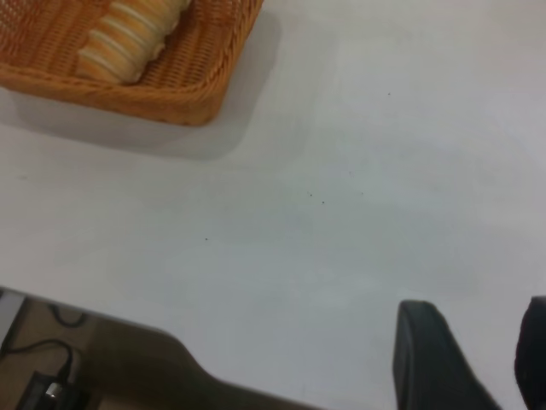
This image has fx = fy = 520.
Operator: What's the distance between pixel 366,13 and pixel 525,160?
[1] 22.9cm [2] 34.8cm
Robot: 1
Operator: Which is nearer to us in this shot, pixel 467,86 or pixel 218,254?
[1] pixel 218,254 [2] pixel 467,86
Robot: 1
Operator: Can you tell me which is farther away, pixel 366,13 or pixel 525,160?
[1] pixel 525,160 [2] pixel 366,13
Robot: 2
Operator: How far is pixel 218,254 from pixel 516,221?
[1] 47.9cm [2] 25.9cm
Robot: 2
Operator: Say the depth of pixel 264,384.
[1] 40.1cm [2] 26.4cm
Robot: 1
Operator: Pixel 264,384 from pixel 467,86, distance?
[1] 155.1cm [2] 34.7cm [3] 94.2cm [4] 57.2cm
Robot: 2
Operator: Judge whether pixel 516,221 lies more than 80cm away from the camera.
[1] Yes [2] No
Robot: 2
